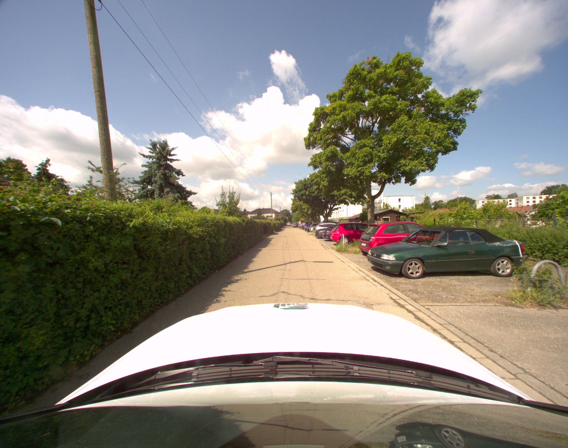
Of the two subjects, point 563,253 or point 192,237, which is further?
point 563,253

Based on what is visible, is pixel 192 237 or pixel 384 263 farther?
pixel 384 263

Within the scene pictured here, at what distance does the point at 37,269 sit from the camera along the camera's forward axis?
2.11 meters

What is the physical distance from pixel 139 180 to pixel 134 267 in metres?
28.3

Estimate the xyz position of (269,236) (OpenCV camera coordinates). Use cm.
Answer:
(-210, 152, 2372)

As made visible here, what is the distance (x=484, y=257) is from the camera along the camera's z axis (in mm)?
5793

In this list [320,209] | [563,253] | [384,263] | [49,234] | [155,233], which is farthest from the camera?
[320,209]

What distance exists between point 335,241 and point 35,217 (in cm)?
1297

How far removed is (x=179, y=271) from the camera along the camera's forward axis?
4770 millimetres

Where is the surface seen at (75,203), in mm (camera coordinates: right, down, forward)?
(-2628, -237, 2634)

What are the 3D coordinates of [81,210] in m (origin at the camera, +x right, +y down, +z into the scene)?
(-2.51, -0.14, 2.59)

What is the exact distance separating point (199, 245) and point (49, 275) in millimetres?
3388

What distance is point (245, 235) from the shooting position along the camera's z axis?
40.6 ft

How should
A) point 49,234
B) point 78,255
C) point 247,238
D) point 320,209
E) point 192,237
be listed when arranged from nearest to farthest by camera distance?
point 49,234 → point 78,255 → point 192,237 → point 247,238 → point 320,209

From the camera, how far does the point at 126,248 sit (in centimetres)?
332

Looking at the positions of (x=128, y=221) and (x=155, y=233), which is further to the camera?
(x=155, y=233)

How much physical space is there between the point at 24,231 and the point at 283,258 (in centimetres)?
759

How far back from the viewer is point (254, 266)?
747cm

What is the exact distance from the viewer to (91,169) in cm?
1360

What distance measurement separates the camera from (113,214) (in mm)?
3051

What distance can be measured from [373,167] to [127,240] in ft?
27.1

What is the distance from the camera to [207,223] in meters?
6.29

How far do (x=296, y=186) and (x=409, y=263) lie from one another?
2091cm
